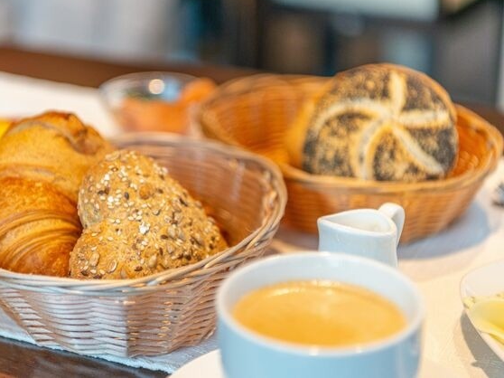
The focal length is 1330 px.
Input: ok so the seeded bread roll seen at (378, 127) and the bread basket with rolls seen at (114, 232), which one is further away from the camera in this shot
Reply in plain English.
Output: That would be the seeded bread roll.
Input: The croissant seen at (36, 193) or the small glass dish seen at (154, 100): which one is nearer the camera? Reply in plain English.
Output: It looks like the croissant is nearer.
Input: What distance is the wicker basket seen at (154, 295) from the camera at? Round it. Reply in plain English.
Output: The depth is 0.79 m.
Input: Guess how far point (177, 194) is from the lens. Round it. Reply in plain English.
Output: Point (177, 194) sits about 0.86 m away.
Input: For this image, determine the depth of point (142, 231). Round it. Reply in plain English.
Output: Roughly 0.83 m.
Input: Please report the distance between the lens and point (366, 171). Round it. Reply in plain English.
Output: Around 0.97 m.
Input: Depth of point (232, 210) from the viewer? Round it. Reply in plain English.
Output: About 0.97 m from the camera.
